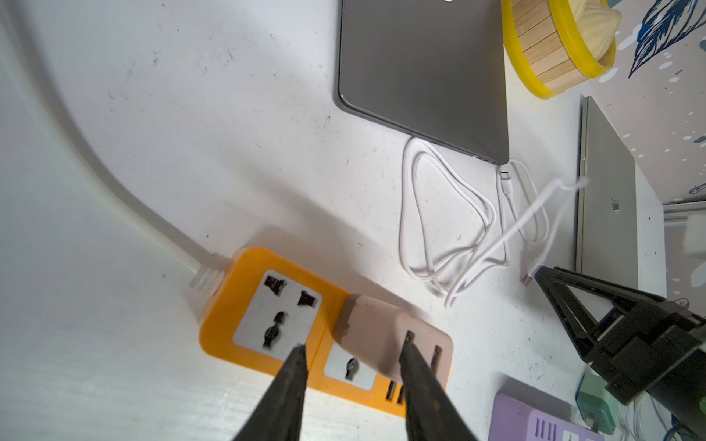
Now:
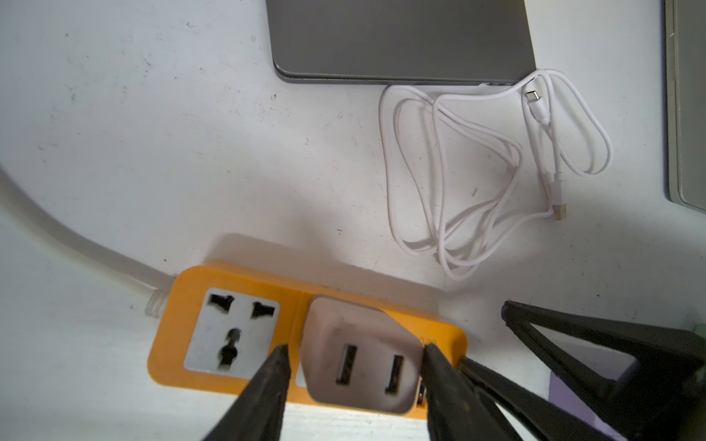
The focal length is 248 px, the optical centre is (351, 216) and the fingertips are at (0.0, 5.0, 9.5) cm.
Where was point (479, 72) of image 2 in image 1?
[473, 146]
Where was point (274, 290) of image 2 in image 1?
[320, 283]
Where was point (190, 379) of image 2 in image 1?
[236, 353]
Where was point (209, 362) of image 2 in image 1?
[256, 340]
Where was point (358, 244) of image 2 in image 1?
[372, 260]
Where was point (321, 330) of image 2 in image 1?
[377, 319]
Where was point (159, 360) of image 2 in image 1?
[212, 330]
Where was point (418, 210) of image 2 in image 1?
[420, 242]
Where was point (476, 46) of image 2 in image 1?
[475, 128]
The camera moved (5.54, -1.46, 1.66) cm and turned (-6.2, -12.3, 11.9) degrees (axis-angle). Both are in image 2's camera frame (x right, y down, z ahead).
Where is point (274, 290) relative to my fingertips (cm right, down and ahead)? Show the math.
In image 1: (320, 283)
Lens distortion: small
Corrected for the turn = (320, 283) rotated by (6.2, 12.3, -11.9) degrees = (385, 254)
Disparity in x = 385 - 274 = 111 px
Pixels from centre = 385 - 351 = 34 px
Depth = (focal length * move right - pixels from centre * move ahead) / disparity = (248 * 5.54 - 34 * 1.66) / 111 = (1373.92 - 56.44) / 111 = 1317.48 / 111 = 11.9 cm
Right of the camera: about -3.6 cm
Down from the camera: about 3.3 cm
Offset = (right, down, depth) - fingertips = (-3.6, 3.3, 11.9) - (0.0, 5.0, 9.5) = (-3.6, -1.7, 2.4) cm
Between the fingers? no
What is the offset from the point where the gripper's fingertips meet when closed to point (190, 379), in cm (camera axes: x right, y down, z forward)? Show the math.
In image 1: (236, 353)
Lens distortion: small
Corrected for the turn = (236, 353) rotated by (6.2, 12.3, -11.9) degrees = (324, 326)
Disparity in x = 324 - 190 = 134 px
Pixels from centre = 324 - 351 = -27 px
Depth = (focal length * move right - pixels from centre * move ahead) / disparity = (248 * 5.54 - (-27) * 1.66) / 134 = (1373.92 - (-44.82)) / 134 = 1418.74 / 134 = 10.6 cm
Right of the camera: about -6.9 cm
Down from the camera: about 6.6 cm
Offset = (right, down, depth) - fingertips = (-6.9, 6.6, 10.6) - (0.0, 5.0, 9.5) = (-6.9, 1.6, 1.1) cm
Between the fingers? no
